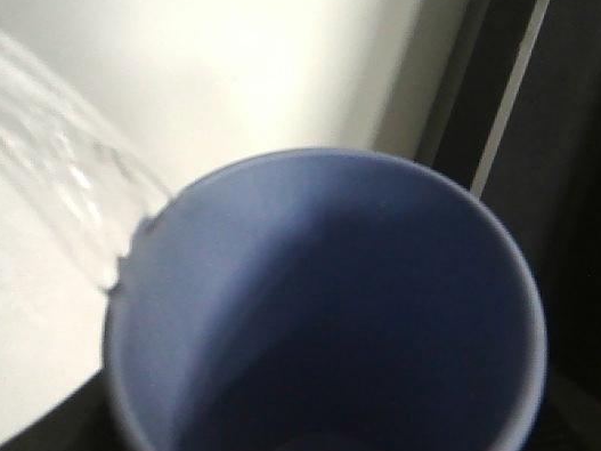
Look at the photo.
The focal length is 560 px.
In camera coordinates, the surface at (599, 423) has a depth of 0.079 m.
The segment joining the surface at (317, 164) and the surface at (123, 130) has a length of 0.245 m.
Looking through the camera, the surface at (265, 147) is about 0.339 m away.
Out of the surface at (123, 130) and the surface at (584, 441), closest to the camera is the surface at (584, 441).
Looking through the camera, the surface at (317, 164) is about 0.122 m away.
